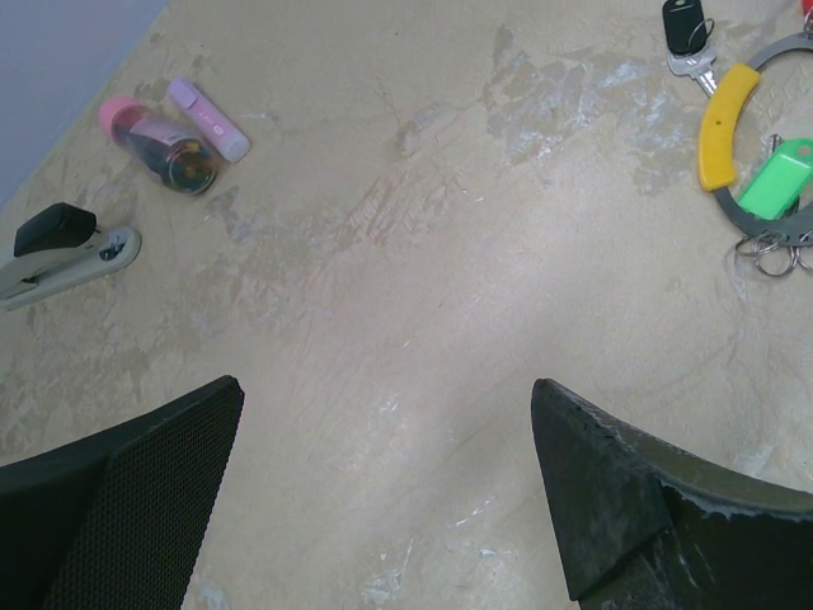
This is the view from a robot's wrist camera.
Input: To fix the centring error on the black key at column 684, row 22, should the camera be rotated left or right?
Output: right
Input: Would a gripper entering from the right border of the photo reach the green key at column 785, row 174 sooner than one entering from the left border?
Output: yes
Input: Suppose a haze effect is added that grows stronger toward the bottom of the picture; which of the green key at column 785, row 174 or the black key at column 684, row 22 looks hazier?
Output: the green key
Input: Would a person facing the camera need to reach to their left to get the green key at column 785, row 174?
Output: yes
